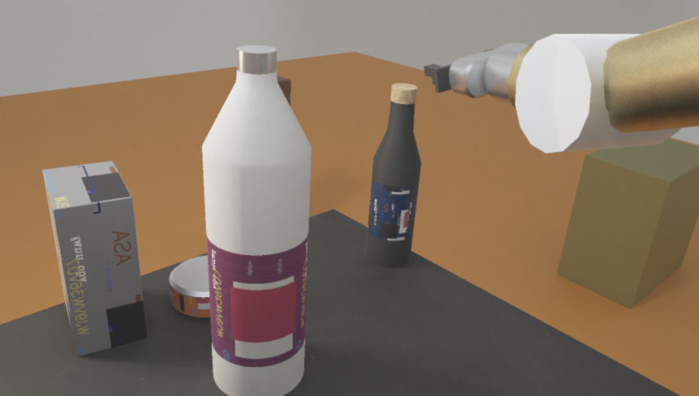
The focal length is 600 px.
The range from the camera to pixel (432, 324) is 66.8 cm.
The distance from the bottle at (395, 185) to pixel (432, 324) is 17.1 cm.
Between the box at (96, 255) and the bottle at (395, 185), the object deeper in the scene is the bottle.
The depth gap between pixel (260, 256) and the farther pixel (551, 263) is 220.6 cm.
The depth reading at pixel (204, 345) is 61.4 cm.
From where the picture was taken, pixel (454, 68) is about 55.1 cm away.
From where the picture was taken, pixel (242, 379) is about 53.7 cm away.
